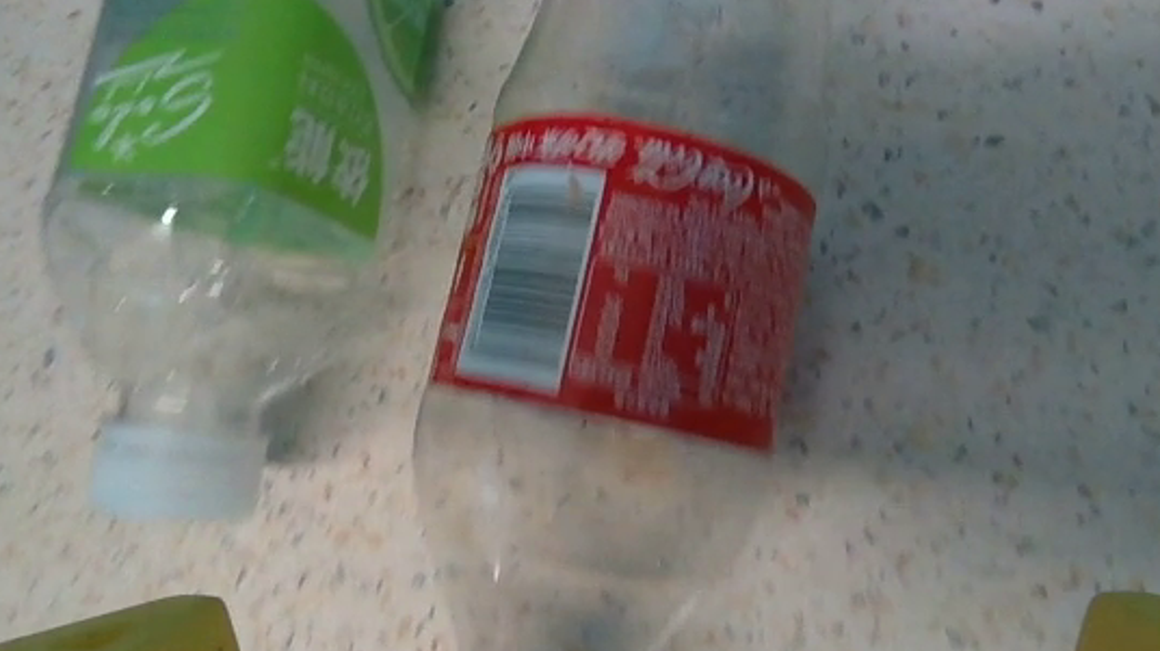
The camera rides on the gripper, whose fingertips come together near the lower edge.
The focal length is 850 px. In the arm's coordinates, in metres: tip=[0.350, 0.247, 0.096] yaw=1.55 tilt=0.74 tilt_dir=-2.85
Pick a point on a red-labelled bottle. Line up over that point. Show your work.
Red-labelled bottle: pixel (617, 342)
Going straight down, the gripper lands at: (763, 588)
Gap right in the picture ≈ -0.011 m
Gap up in the picture ≈ 0.039 m
Picture right, in the arm's axes = (cos(yaw), sin(yaw)) = (cos(1.55), sin(1.55)) = (0.021, 1.000)
Picture up, in the arm's axes = (-sin(yaw), cos(yaw)) = (-1.000, 0.021)
Move = gap right · picture right + gap up · picture up = -0.011 · (0.021, 1.000) + 0.039 · (-1.000, 0.021) = (-0.039, -0.010) m
Target = tip + move = (0.350, 0.247) + (-0.039, -0.010) = (0.311, 0.237) m
Length of the move = √((-0.039)² + (-0.010)²) = 0.040 m
Already lined up (within 0.02 m)? 0.040 ≥ 0.02, so no
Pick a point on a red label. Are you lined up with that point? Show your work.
Red label: pixel (626, 288)
Going straight down, the gripper lands at: (763, 588)
Gap right in the picture ≈ -0.010 m
Gap up in the picture ≈ 0.047 m
Picture right, in the arm's axes = (cos(yaw), sin(yaw)) = (cos(1.55), sin(1.55)) = (0.021, 1.000)
Picture up, in the arm's axes = (-sin(yaw), cos(yaw)) = (-1.000, 0.021)
Move = gap right · picture right + gap up · picture up = -0.010 · (0.021, 1.000) + 0.047 · (-1.000, 0.021) = (-0.047, -0.009) m
Target = tip + move = (0.350, 0.247) + (-0.047, -0.009) = (0.303, 0.238) m
Length of the move = √((-0.047)² + (-0.009)²) = 0.048 m
Lined up (within 0.02 m)? 0.048 ≥ 0.02, so no
